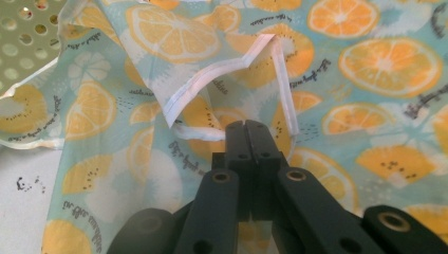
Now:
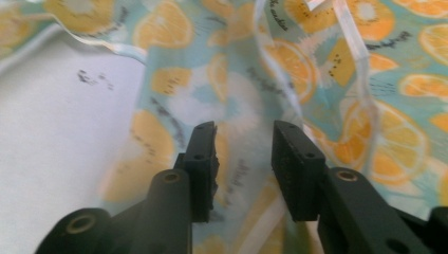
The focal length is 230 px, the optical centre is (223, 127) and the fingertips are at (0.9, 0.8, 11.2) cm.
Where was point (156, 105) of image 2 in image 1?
[72, 208]
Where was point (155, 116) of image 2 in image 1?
[70, 222]
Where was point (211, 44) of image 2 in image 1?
[133, 122]
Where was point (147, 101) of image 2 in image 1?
[59, 207]
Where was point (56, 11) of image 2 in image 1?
out of view
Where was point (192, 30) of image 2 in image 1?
[115, 107]
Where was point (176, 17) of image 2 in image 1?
[96, 98]
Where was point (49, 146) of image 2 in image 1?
out of view
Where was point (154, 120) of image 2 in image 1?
[68, 226]
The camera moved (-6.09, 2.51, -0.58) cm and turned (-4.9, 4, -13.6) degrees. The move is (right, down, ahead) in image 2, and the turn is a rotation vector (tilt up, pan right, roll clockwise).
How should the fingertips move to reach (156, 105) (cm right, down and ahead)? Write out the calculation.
Match in image 1: (72, 208)
Lens distortion: small
Corrected for the turn = (72, 208) rotated by (4.9, -4, 13.6) degrees = (38, 150)
Disparity in x = 38 - 156 = -118 px
Pixels from centre = 38 - 223 = -185 px
Depth = (focal length * move right - pixels from centre * move ahead) / disparity = (230 * (-6.09) - (-185) * (-0.58)) / (-118) = (-1400.7 - 107.3) / (-118) = -1508 / (-118) = 12.8 cm
Right of the camera = (x - centre x) * depth / focal length = (156 - 223) * 12.8 / 230 = -3.7 cm
Down from the camera = (y - centre y) * depth / focal length = (105 - 127) * 12.8 / 230 = -1.2 cm
From the fingertips = (right, down, depth) - fingertips = (-3.7, -1.2, 12.8) - (0.9, 0.8, 11.2) = (-4.6, -2.0, 1.6) cm
Between the fingers? no
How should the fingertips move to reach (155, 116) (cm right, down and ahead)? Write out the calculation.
Match in image 1: (70, 222)
Lens distortion: small
Corrected for the turn = (70, 222) rotated by (4.9, -4, 13.6) degrees = (33, 163)
Disparity in x = 33 - 155 = -122 px
Pixels from centre = 33 - 223 = -190 px
Depth = (focal length * move right - pixels from centre * move ahead) / disparity = (230 * (-6.09) - (-190) * (-0.58)) / (-122) = (-1400.7 - 110.2) / (-122) = -1510.9 / (-122) = 12.4 cm
Right of the camera = (x - centre x) * depth / focal length = (155 - 223) * 12.4 / 230 = -3.7 cm
Down from the camera = (y - centre y) * depth / focal length = (116 - 127) * 12.4 / 230 = -0.6 cm
From the fingertips = (right, down, depth) - fingertips = (-3.7, -0.6, 12.4) - (0.9, 0.8, 11.2) = (-4.6, -1.4, 1.2) cm
Between the fingers? no
